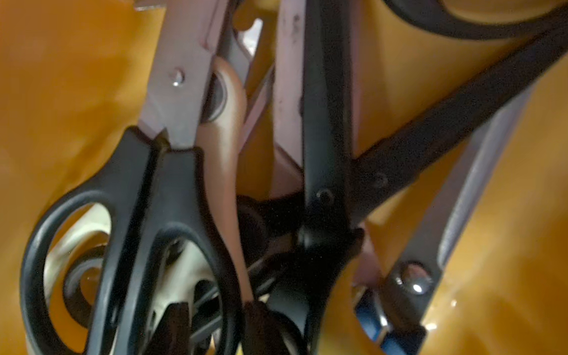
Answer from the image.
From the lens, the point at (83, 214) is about 10.1 cm away.
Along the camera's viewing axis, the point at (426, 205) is 12.4 cm out.
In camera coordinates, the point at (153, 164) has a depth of 8.9 cm.
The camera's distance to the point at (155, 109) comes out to 8.6 cm.
